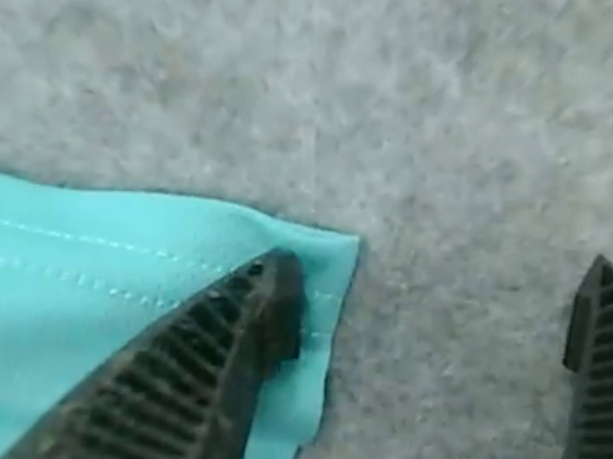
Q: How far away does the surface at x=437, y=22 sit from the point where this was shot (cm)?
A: 11.3 cm
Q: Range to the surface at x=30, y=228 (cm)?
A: 12.4 cm
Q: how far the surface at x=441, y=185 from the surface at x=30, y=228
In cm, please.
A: 6.6 cm
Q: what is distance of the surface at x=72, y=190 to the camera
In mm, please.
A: 123 mm
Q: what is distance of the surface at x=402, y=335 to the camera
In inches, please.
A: 4.9 in
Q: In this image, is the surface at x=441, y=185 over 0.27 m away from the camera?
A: No
